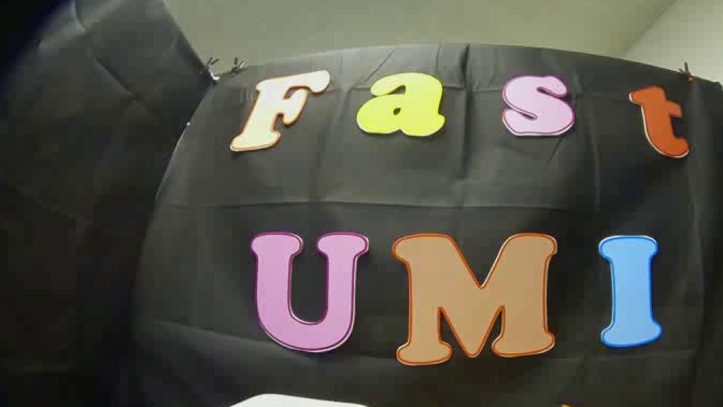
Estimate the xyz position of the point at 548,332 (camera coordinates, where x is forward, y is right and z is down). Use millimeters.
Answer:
(551, 359, 289)

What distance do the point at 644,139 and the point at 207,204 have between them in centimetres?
115.3

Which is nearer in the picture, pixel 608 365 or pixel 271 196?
pixel 608 365

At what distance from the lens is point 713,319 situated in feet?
1.262

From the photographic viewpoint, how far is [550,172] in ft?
2.134

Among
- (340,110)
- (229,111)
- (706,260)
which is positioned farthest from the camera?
(229,111)

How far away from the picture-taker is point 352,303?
2.216 ft

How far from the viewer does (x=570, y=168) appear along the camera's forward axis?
2.091 ft

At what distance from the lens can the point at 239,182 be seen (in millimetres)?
875

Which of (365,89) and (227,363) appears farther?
(365,89)

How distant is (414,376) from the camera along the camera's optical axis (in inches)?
23.51

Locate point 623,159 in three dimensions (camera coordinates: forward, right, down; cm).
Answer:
(60.8, 58.3, -14.0)

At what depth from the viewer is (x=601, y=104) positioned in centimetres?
67.8

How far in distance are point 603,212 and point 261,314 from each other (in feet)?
2.666

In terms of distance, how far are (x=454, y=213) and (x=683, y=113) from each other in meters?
0.751

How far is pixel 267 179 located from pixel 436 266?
493 millimetres

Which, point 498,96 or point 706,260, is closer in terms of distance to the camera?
point 706,260

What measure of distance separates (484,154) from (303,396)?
751 millimetres

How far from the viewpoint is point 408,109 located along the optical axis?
82.8 centimetres

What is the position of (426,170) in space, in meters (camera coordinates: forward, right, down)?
(0.744, 0.141, -0.083)

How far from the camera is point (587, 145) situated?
0.646m

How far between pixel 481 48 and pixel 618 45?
5.546ft

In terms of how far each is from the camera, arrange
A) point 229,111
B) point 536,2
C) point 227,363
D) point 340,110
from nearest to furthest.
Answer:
1. point 227,363
2. point 340,110
3. point 229,111
4. point 536,2
